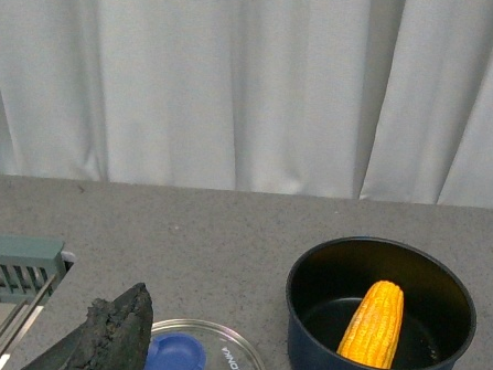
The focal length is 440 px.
Q: In the direction the gripper is pointing, how far off is the pot at pixel (329,282)?
A: 12.1 in.
